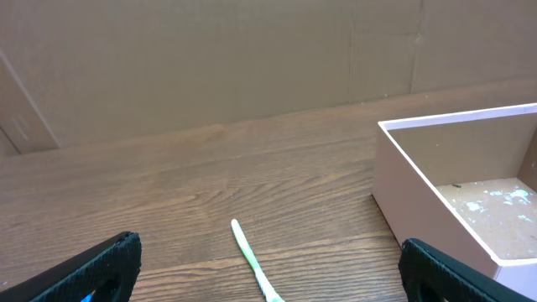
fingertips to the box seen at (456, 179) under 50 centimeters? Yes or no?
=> Yes.
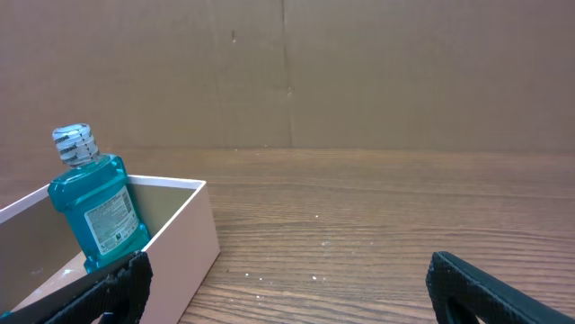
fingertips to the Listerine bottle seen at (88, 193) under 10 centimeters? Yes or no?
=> No.
